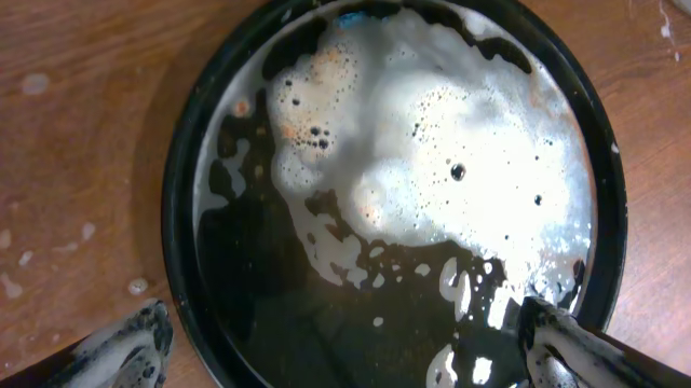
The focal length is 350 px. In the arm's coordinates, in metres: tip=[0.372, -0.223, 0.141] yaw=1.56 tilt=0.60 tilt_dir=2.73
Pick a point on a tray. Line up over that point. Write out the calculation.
Tray: pixel (270, 291)
Spot straight below the gripper: (286, 263)
Error right in the image ≈ -0.011 m
Error up in the image ≈ -0.018 m
Image right, in the arm's axes = (cos(yaw), sin(yaw)) = (cos(1.56), sin(1.56)) = (0.011, 1.000)
Image up, in the arm's axes = (-sin(yaw), cos(yaw)) = (-1.000, 0.011)
Move = error right × image right + error up × image up = -0.011 × (0.011, 1.000) + (-0.018) × (-1.000, 0.011) = (0.018, -0.011) m
Goal = tip + move = (0.372, -0.223) + (0.018, -0.011) = (0.390, -0.234) m
Distance to move = √(0.018² + (-0.011)²) = 0.021 m
Lined up before the move (within 0.02 m)? 0.021 ≥ 0.02, so no
